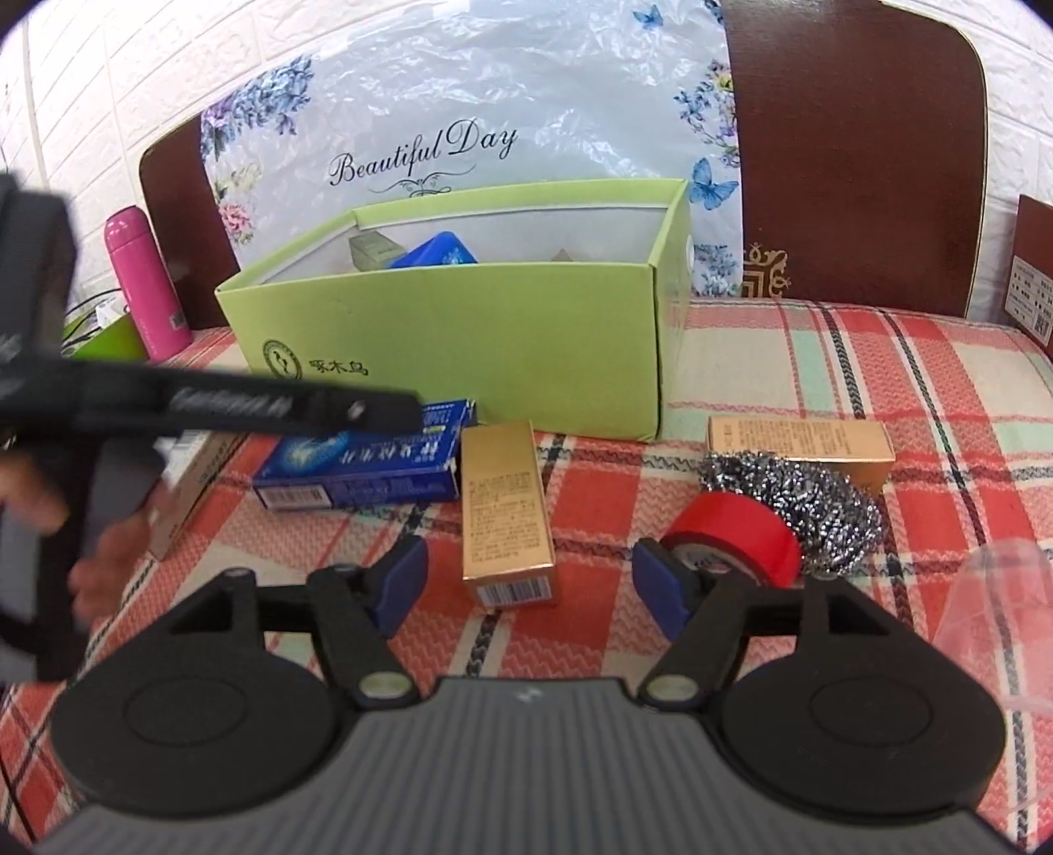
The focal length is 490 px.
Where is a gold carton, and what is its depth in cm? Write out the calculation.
Pixel: (507, 513)
Endpoints: (462, 520), (547, 512)
Size in the image = √((547 − 462)² + (520 − 512)²) = 85 px
True size ≈ 3.1 cm
Distance from the camera = focal length × true size / size in the image = 490 × 3.1 / 85 = 17.9 cm
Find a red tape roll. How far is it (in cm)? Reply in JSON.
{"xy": [738, 540], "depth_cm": 12.9}
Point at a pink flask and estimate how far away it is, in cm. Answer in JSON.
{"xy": [142, 277], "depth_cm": 41.7}
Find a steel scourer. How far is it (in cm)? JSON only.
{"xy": [797, 494], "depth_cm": 13.9}
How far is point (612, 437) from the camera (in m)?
0.23
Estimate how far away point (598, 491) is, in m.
0.21
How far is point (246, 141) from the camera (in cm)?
34.7
